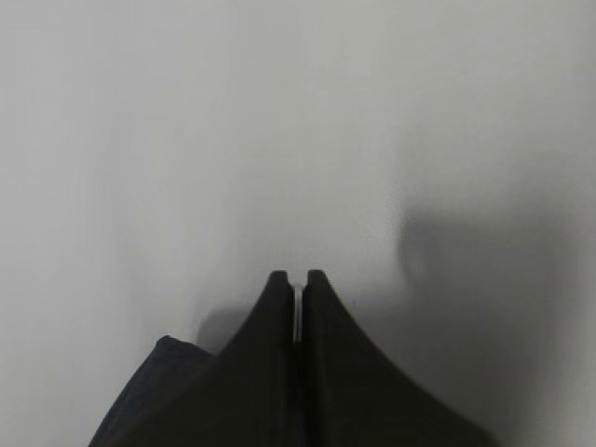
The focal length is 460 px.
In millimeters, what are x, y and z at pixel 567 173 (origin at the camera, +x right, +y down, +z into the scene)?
(84, -10, 146)

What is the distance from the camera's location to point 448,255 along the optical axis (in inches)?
6.50

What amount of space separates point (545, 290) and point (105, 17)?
0.24 meters

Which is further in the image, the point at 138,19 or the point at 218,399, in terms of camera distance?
the point at 138,19

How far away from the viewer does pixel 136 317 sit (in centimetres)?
24.5

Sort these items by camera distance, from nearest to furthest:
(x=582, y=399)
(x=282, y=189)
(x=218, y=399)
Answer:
1. (x=218, y=399)
2. (x=582, y=399)
3. (x=282, y=189)

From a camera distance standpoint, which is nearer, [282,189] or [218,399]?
[218,399]

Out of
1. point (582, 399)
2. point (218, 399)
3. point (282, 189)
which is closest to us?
point (218, 399)

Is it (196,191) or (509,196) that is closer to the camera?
(509,196)

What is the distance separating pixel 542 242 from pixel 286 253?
9.8cm

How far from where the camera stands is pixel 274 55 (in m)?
0.20

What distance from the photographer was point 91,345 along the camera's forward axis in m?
0.26

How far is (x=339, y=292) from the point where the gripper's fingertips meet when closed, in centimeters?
6.9

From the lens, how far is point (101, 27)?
9.62 inches

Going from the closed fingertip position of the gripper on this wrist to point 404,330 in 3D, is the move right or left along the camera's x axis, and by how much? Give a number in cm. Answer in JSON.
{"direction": "right", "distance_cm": 4.1}

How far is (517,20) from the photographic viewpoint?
150mm

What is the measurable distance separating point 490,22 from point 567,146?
48 millimetres

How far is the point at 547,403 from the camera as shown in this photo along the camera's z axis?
15.3cm

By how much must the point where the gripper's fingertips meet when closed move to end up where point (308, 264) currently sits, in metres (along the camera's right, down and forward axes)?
(0.005, -0.001, 0.072)

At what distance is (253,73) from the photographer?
0.20 m

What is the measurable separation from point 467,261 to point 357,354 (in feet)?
0.32

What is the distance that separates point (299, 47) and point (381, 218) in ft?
0.26

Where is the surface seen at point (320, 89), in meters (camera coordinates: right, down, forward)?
(0.008, -0.047, 0.186)

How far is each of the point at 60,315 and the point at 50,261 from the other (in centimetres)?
3.3

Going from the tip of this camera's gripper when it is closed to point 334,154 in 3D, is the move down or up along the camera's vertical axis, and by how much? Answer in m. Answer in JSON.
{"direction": "up", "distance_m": 0.047}

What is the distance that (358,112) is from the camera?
0.586 ft

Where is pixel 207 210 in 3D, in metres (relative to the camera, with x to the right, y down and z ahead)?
(-0.044, 0.002, 0.219)
